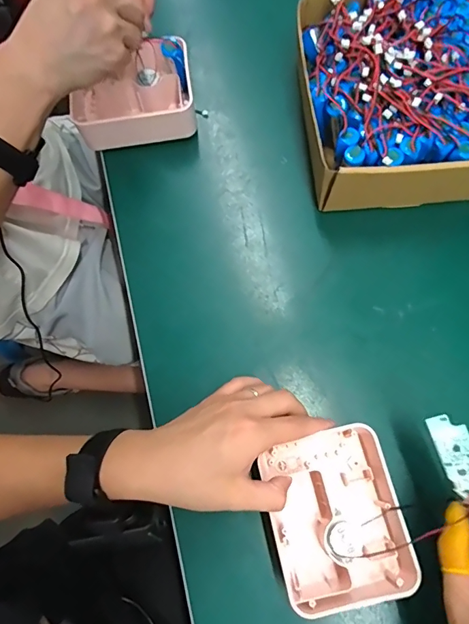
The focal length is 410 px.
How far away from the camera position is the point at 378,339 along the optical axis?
0.396m

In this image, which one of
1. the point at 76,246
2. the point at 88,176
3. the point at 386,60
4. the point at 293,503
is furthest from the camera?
the point at 88,176

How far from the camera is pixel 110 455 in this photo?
0.295 m

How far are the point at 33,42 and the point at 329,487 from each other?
1.491 feet

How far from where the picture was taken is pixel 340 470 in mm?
346

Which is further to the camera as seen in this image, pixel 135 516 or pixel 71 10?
pixel 71 10

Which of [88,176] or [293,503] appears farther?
[88,176]

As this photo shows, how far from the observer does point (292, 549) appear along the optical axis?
1.065 ft

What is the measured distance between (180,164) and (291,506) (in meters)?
0.372

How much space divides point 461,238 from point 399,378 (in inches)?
6.09

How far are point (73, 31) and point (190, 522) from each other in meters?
0.428

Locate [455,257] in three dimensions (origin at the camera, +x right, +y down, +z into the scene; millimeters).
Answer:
(218, -52, 410)

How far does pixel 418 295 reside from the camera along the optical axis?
1.324ft

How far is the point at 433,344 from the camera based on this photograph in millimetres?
388

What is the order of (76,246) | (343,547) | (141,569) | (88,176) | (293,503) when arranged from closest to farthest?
(343,547) → (293,503) → (141,569) → (76,246) → (88,176)

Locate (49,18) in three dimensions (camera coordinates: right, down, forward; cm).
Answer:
(-15.3, -24.0, 36.5)

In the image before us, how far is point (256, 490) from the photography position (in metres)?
0.292

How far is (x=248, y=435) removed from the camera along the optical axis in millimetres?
293

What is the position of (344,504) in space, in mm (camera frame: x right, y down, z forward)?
(92, 162, 329)

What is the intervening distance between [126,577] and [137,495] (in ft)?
0.736

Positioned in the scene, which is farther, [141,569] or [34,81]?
[141,569]

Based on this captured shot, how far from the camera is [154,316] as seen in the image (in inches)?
17.54

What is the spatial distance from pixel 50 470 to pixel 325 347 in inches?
10.45
